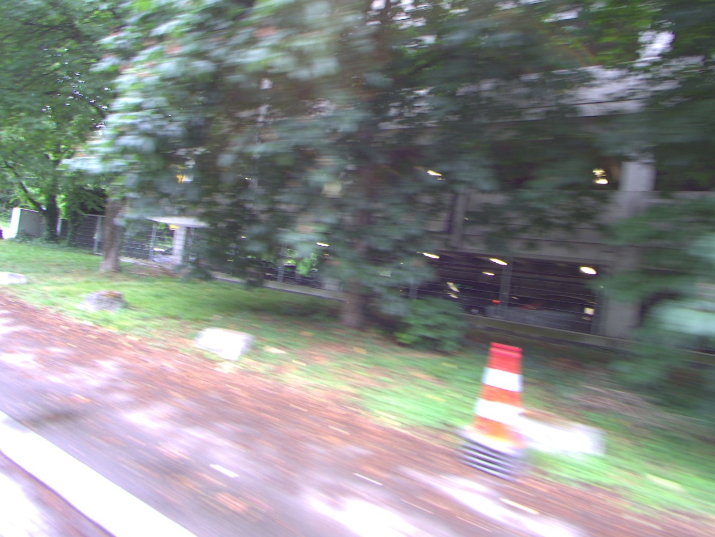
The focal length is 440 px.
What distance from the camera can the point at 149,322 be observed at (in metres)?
7.28

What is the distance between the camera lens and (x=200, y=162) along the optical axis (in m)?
6.78

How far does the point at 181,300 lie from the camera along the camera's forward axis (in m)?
9.11

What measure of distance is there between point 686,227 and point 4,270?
14324mm

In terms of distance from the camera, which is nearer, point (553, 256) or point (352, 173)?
point (352, 173)

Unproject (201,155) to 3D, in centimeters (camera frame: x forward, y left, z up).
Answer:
(687, 236, 166)

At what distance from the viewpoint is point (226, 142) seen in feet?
19.4

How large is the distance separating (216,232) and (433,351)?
14.6 feet

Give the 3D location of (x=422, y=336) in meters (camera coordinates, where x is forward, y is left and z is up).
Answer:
(7.12, -1.06, -1.07)

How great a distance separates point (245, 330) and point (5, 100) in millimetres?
8324

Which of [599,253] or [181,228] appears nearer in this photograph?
[599,253]

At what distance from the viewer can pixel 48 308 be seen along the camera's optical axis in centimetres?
783

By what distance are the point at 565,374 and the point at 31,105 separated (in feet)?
38.9

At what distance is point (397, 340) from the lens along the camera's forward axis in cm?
729

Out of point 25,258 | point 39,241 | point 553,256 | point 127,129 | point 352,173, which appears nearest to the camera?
point 127,129

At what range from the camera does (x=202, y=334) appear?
6.72 m

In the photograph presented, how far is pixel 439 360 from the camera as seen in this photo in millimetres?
6412

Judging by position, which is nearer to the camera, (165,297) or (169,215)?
(169,215)

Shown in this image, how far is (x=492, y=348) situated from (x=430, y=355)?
5.30ft

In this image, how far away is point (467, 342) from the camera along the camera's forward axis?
8.01m

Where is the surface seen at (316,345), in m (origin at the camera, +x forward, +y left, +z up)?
(6.80, 0.63, -1.14)

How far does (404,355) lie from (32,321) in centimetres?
556

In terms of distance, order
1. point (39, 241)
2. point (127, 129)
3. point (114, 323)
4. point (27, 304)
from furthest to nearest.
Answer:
point (39, 241) > point (27, 304) > point (114, 323) > point (127, 129)
